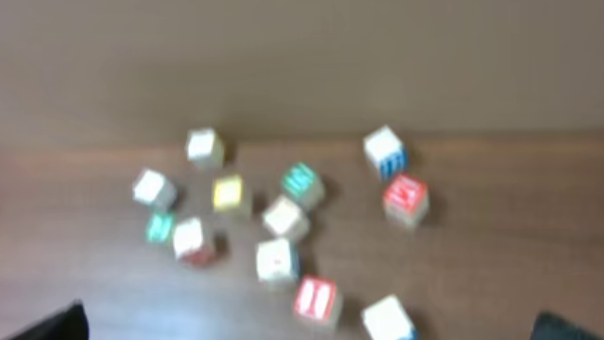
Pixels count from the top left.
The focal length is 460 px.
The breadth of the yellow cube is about 3.9cm.
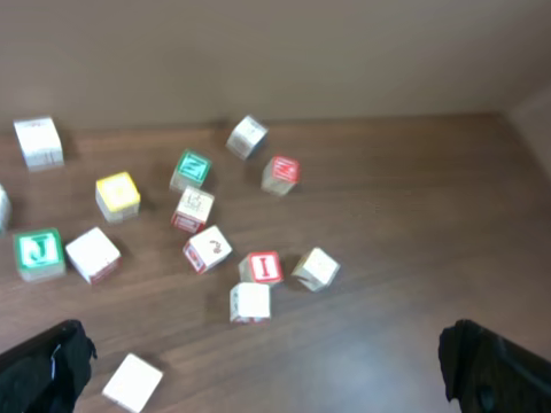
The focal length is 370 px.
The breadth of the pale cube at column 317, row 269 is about 3.9cm.
